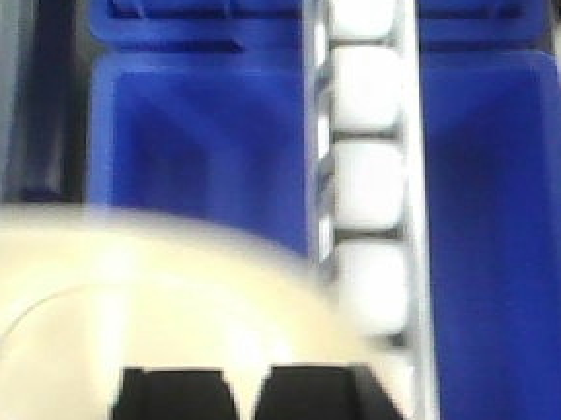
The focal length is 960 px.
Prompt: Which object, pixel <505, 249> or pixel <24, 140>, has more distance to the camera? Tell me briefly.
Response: Pixel <505, 249> is further.

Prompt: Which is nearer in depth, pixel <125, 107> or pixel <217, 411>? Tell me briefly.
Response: Should be pixel <217, 411>.

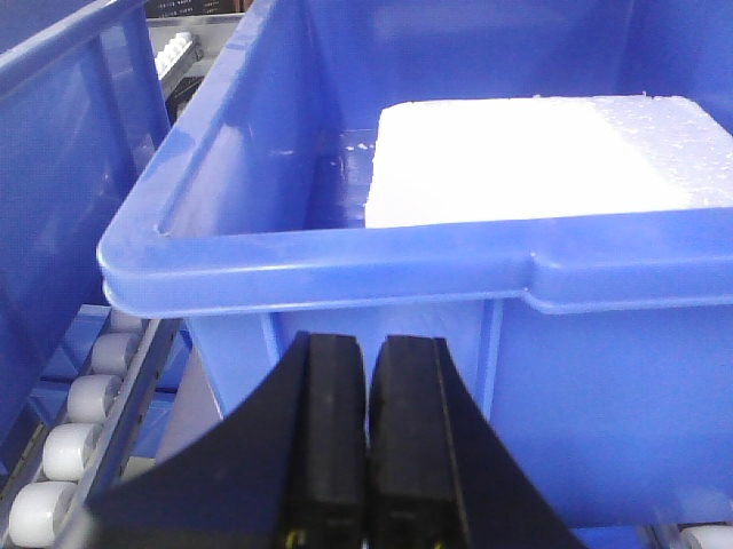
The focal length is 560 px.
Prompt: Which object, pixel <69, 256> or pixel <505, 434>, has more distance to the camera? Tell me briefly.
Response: Pixel <69, 256> is further.

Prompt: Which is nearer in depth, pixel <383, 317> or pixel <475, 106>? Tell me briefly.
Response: Should be pixel <383, 317>.

